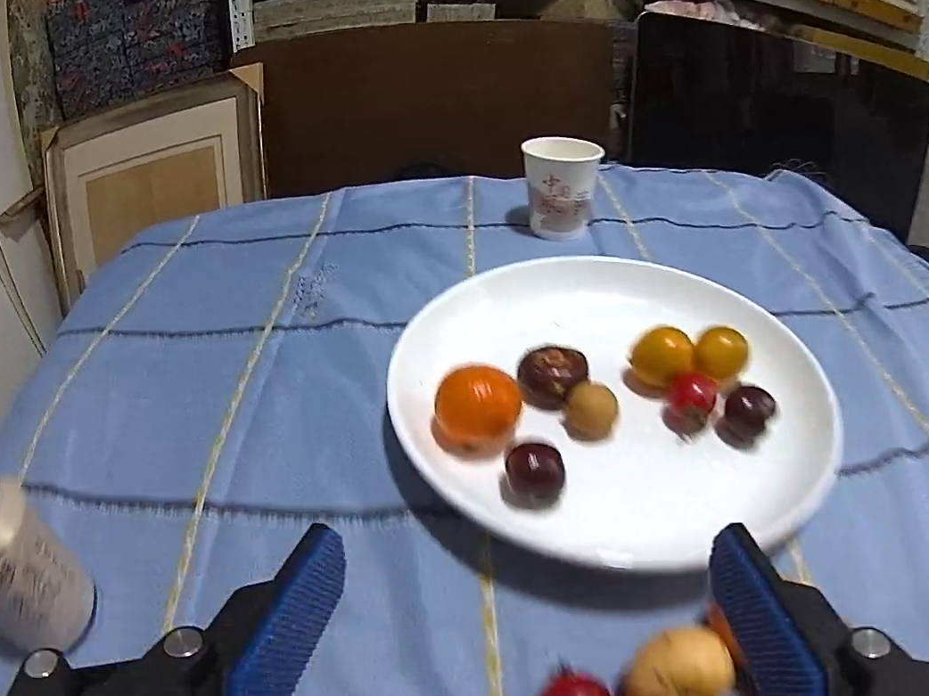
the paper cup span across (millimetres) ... 60
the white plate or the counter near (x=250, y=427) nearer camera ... white plate
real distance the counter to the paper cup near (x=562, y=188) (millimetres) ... 321
